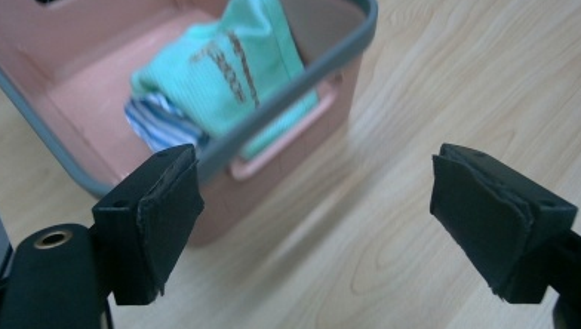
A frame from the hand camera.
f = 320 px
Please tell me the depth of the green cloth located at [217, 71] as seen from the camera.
0.226 m

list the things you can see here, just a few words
pink bin, teal cloth, striped cloth, black gripper fingers, wooden surface

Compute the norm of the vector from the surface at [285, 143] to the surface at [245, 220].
0.062 m

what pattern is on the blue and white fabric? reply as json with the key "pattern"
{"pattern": "stripes"}

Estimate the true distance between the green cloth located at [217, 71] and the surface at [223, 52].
0.014 m

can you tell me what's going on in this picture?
a black two-fingered gripper is over a light wooden surface, next to a pink bin with a grey rim that has some folded or crumpled cloth in it.

